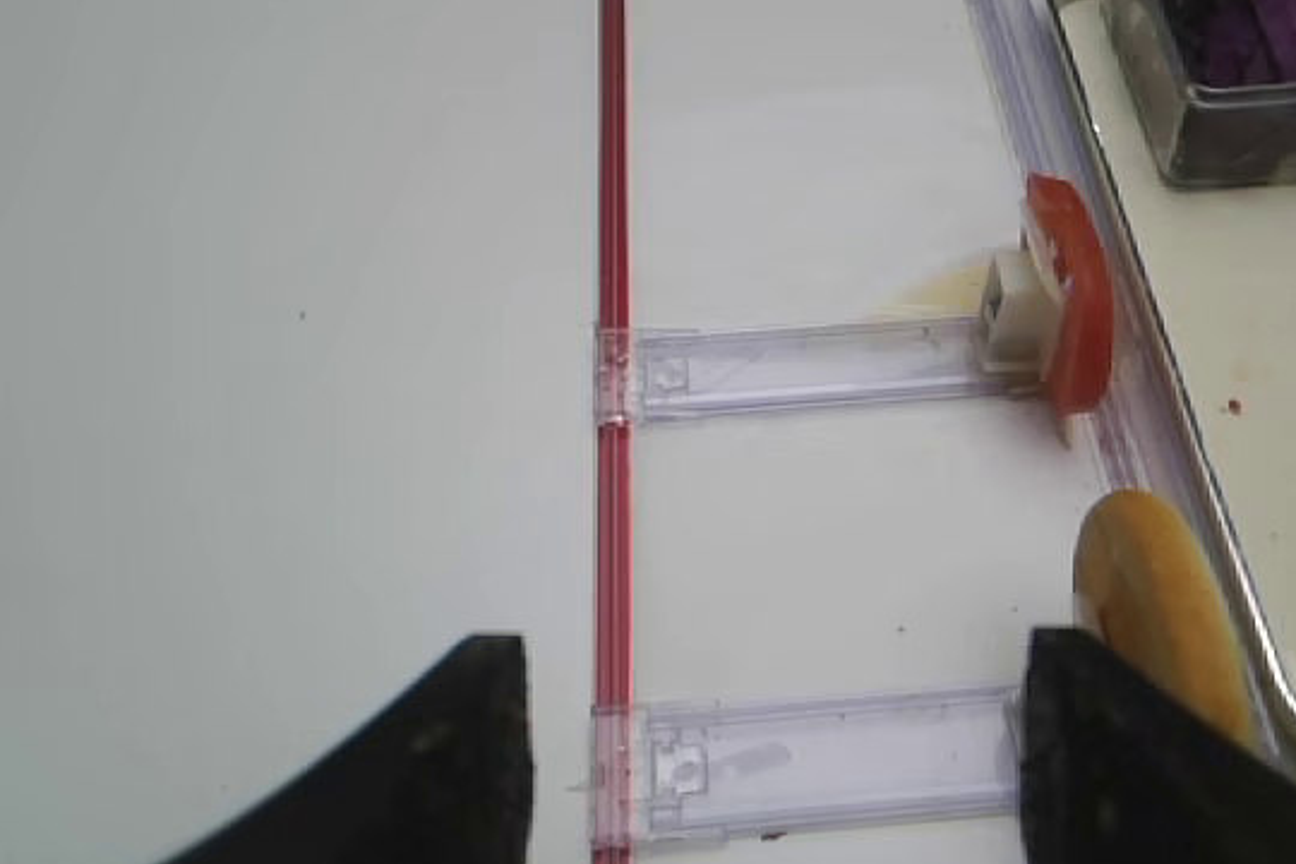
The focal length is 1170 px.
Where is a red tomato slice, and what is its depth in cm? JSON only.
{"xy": [1081, 366], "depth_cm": 35.8}
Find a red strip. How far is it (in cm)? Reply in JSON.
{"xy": [615, 562], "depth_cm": 37.0}
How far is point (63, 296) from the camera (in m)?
0.436
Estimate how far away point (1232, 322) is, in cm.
41.8
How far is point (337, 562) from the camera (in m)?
0.372
